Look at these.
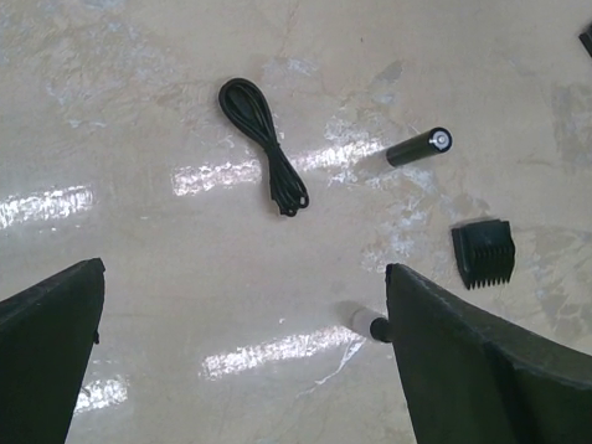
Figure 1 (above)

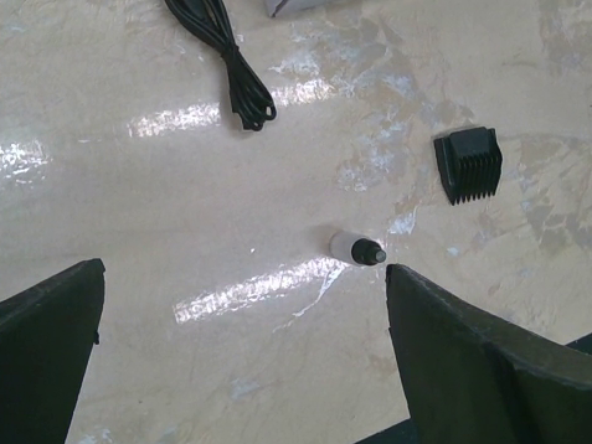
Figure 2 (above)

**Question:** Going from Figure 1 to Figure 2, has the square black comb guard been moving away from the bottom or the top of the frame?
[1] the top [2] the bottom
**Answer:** [2] the bottom

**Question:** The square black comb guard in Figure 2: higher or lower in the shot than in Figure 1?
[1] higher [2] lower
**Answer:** [1] higher

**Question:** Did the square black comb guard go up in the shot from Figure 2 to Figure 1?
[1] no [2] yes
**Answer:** [1] no

